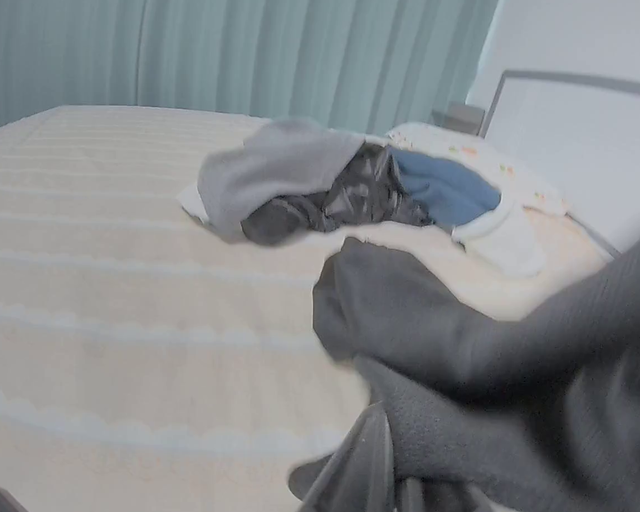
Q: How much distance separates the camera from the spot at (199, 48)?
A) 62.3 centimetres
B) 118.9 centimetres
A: B
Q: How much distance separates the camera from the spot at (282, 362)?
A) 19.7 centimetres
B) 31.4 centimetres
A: A
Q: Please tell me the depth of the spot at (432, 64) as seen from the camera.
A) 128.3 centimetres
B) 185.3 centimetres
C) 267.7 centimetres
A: A
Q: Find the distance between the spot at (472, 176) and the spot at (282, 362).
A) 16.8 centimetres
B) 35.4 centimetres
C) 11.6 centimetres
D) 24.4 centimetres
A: B
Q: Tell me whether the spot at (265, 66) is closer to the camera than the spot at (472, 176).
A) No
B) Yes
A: A
